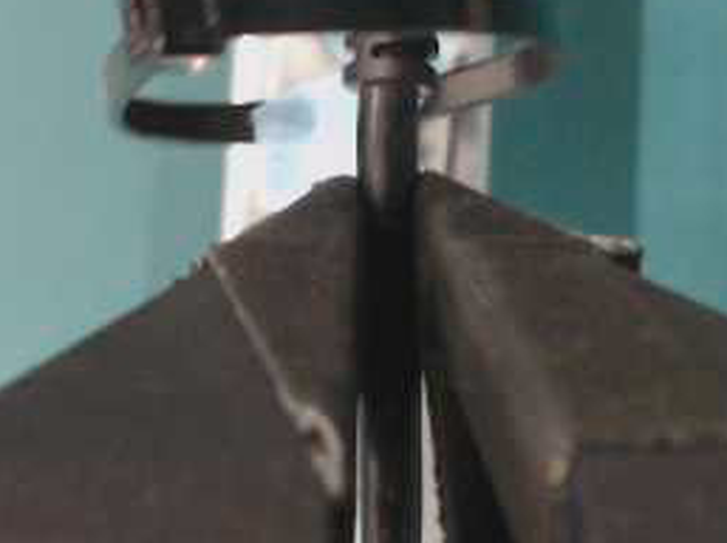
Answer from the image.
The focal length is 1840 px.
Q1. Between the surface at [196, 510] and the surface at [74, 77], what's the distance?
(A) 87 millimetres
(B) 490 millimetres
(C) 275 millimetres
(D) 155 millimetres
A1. (D)

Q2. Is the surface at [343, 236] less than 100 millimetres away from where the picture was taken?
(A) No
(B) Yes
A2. (A)

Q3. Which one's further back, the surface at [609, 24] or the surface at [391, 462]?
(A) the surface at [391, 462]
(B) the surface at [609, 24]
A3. (B)

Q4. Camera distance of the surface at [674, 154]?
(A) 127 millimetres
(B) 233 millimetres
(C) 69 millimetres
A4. (B)

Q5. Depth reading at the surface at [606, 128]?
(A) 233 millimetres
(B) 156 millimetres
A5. (A)

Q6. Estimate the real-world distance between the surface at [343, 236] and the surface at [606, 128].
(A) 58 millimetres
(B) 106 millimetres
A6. (B)

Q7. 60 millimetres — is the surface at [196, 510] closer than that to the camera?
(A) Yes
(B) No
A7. (B)

